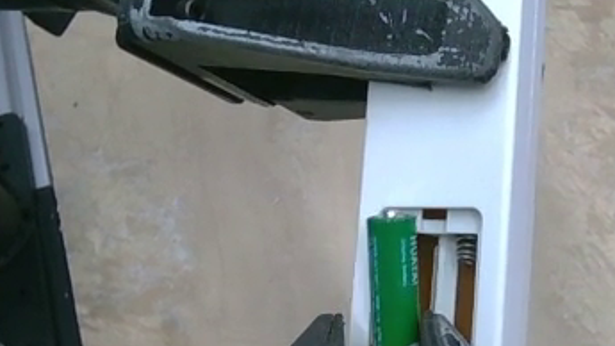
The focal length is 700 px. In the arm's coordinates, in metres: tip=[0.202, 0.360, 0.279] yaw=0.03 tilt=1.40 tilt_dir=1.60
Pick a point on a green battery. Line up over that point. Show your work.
Green battery: pixel (396, 314)
Spot straight below the gripper: (381, 328)
Offset right in the image ~ 0.003 m
Offset up in the image ~ -0.001 m
Image right, in the arm's axes = (cos(yaw), sin(yaw)) = (cos(0.03), sin(0.03)) = (1.000, 0.030)
Image up, in the arm's axes = (-sin(yaw), cos(yaw)) = (-0.030, 1.000)
Move = offset right * image right + offset up * image up = 0.003 * (1.000, 0.030) + (-0.001) * (-0.030, 1.000) = (0.003, -0.001) m
Goal = tip + move = (0.202, 0.360) + (0.003, -0.001) = (0.205, 0.359) m
Distance to move = sqrt(0.003**2 + (-0.001)**2) = 0.003 m
Already lined up (within 0.02 m)? 0.003 < 0.02, so yes
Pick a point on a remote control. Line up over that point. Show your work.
Remote control: pixel (491, 91)
Spot straight below the gripper: (381, 328)
Offset right in the image ~ 0.023 m
Offset up in the image ~ 0.038 m
Image right, in the arm's axes = (cos(yaw), sin(yaw)) = (cos(0.03), sin(0.03)) = (1.000, 0.030)
Image up, in the arm's axes = (-sin(yaw), cos(yaw)) = (-0.030, 1.000)
Move = offset right * image right + offset up * image up = 0.023 * (1.000, 0.030) + 0.038 * (-0.030, 1.000) = (0.022, 0.039) m
Goal = tip + move = (0.202, 0.360) + (0.022, 0.039) = (0.224, 0.399) m
Distance to move = sqrt(0.022**2 + 0.039**2) = 0.045 m
Already lined up (within 0.02 m)? 0.045 >= 0.02, so no
